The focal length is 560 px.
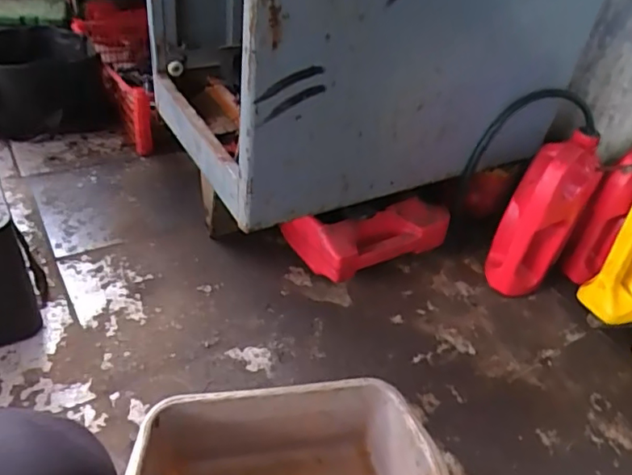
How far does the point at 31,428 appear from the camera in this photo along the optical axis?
0.313 m

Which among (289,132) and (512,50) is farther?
(512,50)

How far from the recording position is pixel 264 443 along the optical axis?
72.0 centimetres

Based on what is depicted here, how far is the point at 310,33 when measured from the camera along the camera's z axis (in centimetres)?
60.0

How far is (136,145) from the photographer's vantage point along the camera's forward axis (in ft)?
3.717

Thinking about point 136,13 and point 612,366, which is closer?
point 612,366

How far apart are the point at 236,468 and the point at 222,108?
0.574m

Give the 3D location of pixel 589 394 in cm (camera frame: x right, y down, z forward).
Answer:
(42.3, 24.3, 86.2)

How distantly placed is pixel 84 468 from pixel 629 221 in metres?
0.798

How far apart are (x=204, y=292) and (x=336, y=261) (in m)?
0.225

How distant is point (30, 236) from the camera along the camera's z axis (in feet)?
3.084

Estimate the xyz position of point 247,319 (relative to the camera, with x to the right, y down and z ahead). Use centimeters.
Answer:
(-11.0, 13.2, 90.7)

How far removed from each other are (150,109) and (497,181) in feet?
2.171

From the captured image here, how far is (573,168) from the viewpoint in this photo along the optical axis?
0.824 metres

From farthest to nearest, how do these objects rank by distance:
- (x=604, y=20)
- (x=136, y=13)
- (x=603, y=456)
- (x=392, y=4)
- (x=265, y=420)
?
(x=136, y=13) > (x=604, y=20) > (x=603, y=456) > (x=265, y=420) > (x=392, y=4)

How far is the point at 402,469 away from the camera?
2.237ft

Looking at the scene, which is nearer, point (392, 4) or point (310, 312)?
point (392, 4)

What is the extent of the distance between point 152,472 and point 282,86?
0.459 metres

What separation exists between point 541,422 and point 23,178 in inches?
37.85

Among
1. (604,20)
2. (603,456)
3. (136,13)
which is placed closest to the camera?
(603,456)

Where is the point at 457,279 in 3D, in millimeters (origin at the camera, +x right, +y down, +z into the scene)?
(254, 76, 1009)

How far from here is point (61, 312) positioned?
85.8 centimetres

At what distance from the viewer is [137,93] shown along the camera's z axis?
1011mm
